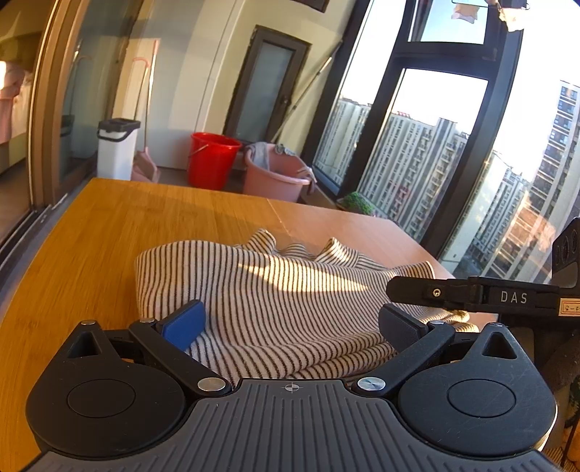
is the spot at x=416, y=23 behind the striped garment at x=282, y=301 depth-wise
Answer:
yes
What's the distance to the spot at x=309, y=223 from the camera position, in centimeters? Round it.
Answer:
38 cm
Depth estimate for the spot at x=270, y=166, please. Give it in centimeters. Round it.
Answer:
178 cm
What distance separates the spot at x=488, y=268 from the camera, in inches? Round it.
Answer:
31 in
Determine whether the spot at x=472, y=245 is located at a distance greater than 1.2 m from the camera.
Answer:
no
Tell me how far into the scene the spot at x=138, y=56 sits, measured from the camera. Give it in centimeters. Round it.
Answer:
125 cm
